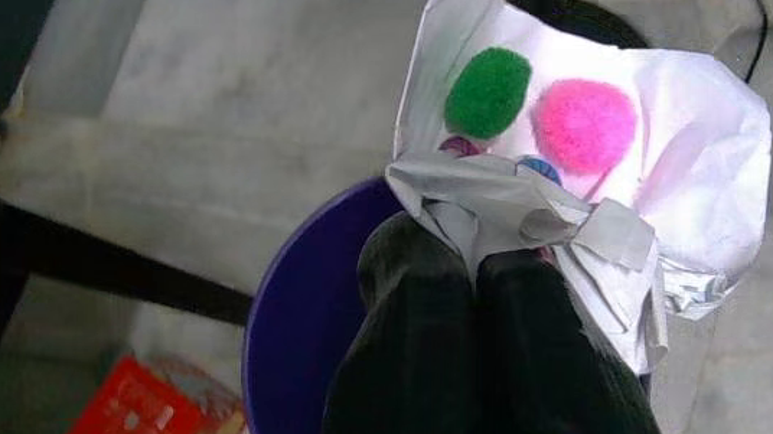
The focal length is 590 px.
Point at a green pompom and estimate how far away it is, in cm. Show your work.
Pixel: (488, 94)
Edges: (471, 137), (504, 48)
Span in the image = √((504 − 471)² + (137 − 48)²) = 95 px
Actual span ≈ 1.9 cm
Depth = focal length × actual span ÷ span in the image = 590 × 1.9 ÷ 95 = 11.8 cm
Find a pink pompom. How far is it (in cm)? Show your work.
Pixel: (583, 124)
Edges: (536, 102), (628, 148)
Span in the image = √((628 − 536)² + (148 − 102)²) = 103 px
Actual span ≈ 2.1 cm
Depth = focal length × actual span ÷ span in the image = 590 × 2.1 ÷ 103 = 12.0 cm
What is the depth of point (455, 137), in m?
0.116
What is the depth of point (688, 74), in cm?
13.4
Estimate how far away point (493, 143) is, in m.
0.118
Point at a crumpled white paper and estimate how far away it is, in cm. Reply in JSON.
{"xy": [659, 165], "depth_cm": 12.4}
